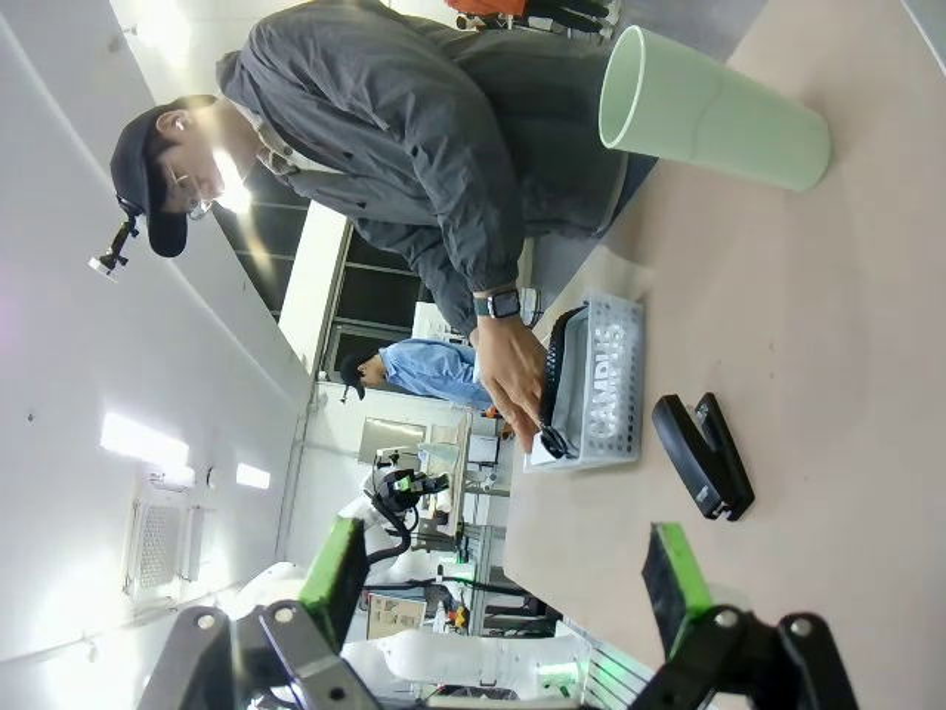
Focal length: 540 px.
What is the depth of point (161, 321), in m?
2.624
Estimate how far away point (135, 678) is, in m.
2.183
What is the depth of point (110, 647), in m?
1.989
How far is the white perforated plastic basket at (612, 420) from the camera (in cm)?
64.2
